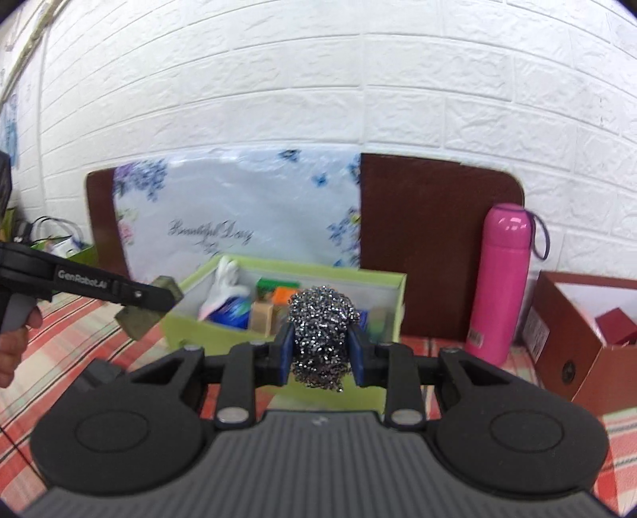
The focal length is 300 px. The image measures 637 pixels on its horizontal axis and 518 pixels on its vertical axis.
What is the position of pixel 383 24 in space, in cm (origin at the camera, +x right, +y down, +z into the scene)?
(8.2, -30.6, 28.8)

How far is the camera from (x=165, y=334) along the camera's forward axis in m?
0.327

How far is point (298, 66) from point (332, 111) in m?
0.083

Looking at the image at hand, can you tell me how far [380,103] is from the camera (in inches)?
13.13

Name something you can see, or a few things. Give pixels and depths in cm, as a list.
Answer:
- steel scrubber [323, 331]: 12.8 cm

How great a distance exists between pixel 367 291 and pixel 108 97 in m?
0.652

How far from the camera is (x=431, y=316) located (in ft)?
1.277

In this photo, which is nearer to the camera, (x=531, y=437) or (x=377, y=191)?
(x=531, y=437)

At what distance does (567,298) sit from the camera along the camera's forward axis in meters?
0.248

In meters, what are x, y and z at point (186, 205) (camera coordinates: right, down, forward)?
(-0.219, -0.090, 0.445)

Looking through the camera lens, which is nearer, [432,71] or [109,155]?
[432,71]

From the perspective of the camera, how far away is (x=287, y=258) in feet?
1.386

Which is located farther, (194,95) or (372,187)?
(194,95)

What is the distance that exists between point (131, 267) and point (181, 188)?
0.247 metres

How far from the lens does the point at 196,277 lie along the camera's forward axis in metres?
0.394

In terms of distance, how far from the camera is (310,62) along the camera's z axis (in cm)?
33.5

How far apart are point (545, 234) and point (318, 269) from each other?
290 mm

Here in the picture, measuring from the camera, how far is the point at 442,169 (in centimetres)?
32.2
